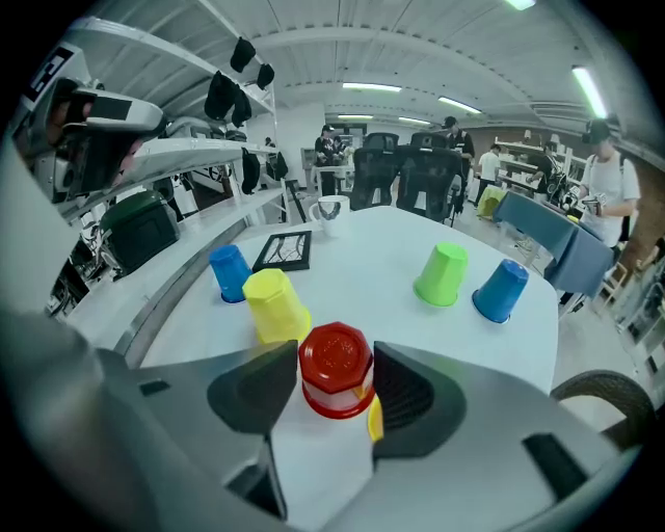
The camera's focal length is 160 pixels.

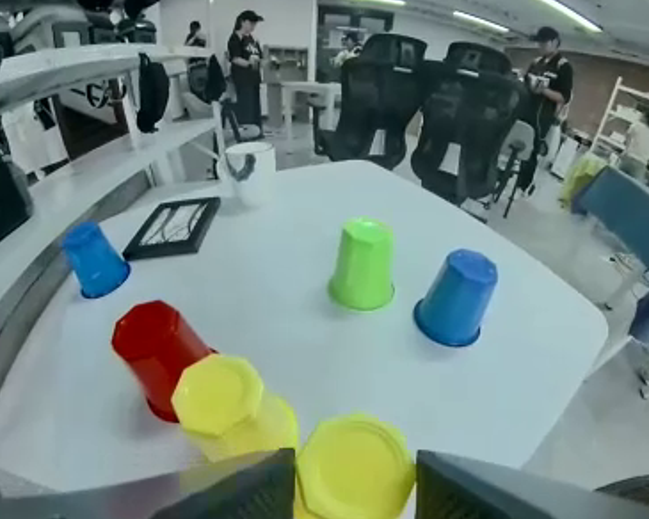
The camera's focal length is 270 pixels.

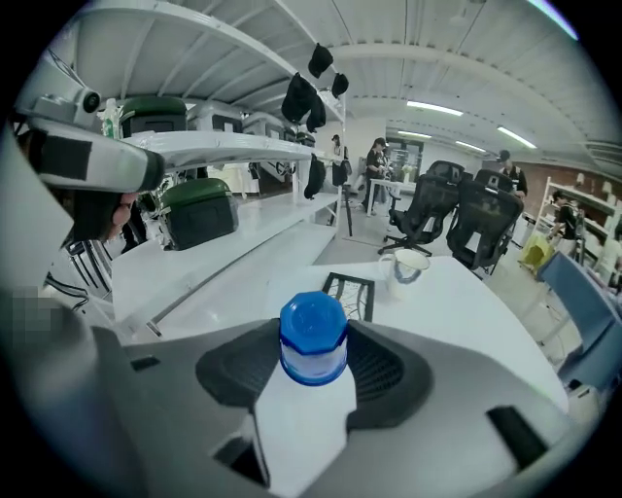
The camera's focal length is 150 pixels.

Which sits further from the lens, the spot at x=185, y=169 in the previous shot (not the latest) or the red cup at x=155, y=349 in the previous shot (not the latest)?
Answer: The spot at x=185, y=169 in the previous shot (not the latest) is deeper.
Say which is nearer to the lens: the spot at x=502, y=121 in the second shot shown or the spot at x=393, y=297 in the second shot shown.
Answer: The spot at x=393, y=297 in the second shot shown is closer.
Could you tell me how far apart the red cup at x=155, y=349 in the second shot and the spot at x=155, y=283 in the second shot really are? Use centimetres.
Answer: Looks like 19.4 cm.
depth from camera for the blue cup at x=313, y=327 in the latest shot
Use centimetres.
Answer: Roughly 10.1 cm from the viewpoint.
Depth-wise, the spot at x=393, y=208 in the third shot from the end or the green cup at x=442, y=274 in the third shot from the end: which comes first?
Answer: The green cup at x=442, y=274 in the third shot from the end sits closer.
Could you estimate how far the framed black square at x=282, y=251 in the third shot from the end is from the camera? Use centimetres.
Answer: Close to 33.5 cm.
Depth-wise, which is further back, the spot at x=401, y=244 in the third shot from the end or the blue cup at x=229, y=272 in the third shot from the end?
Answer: I think the spot at x=401, y=244 in the third shot from the end.
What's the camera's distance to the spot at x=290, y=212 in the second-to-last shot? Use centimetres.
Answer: I'd say 44.5 cm.
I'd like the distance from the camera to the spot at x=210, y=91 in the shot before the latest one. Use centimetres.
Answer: Roughly 154.5 cm.
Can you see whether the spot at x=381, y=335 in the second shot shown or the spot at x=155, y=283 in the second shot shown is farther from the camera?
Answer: It's the spot at x=155, y=283 in the second shot shown.
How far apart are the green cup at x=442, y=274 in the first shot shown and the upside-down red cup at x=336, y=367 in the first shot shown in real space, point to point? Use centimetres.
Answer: Just about 18.2 cm.
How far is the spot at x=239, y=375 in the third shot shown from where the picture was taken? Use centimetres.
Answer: Roughly 6.3 cm from the viewpoint.
